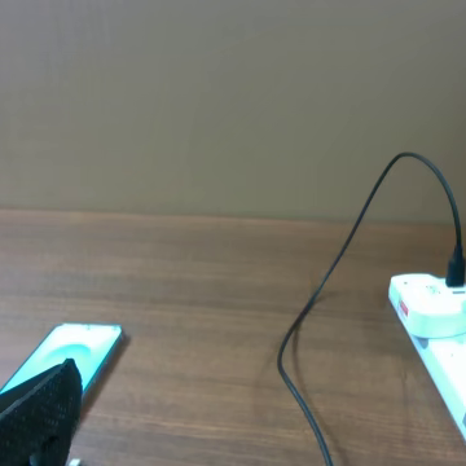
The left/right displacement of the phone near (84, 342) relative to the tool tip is 18.0 cm to the left.
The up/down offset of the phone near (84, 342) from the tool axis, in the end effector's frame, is 17.5 cm down.
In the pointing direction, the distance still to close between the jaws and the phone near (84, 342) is 22.7 cm.
